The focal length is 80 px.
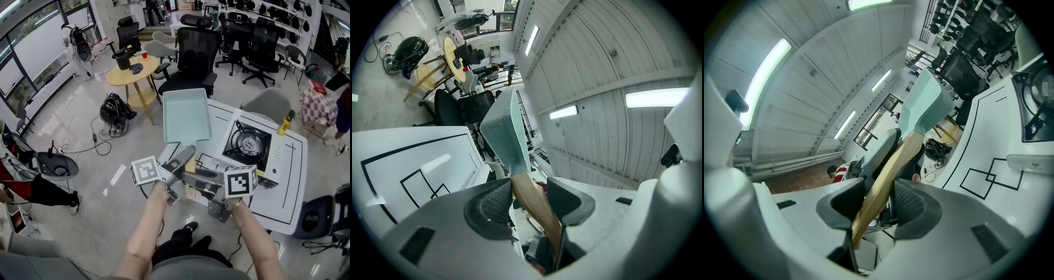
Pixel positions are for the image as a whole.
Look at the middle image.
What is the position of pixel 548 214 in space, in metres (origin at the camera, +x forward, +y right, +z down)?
(0.066, 0.020, 0.078)

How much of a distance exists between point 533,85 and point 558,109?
5.859 ft

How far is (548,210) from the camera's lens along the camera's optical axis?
0.069 meters

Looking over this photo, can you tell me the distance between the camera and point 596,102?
134.9 centimetres

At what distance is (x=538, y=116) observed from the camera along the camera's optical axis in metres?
3.792

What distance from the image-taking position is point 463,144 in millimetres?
366

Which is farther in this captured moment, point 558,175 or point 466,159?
point 558,175

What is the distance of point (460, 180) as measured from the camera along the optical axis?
0.245 m

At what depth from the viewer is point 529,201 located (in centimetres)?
7.4

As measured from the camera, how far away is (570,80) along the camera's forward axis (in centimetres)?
166.8

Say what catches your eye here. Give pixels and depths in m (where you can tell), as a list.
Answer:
- handle (532, 199): 0.076 m
- pan (505, 132)

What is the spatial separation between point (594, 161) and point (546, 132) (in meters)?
2.418

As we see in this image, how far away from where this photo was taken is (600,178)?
1.789 meters

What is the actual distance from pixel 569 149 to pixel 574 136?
2.258 feet

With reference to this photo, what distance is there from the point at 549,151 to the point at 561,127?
1.594 meters

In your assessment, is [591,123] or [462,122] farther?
[591,123]

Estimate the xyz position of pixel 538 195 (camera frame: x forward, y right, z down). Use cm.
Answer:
(7.8, 1.1, 6.1)

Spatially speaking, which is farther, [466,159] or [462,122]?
[462,122]
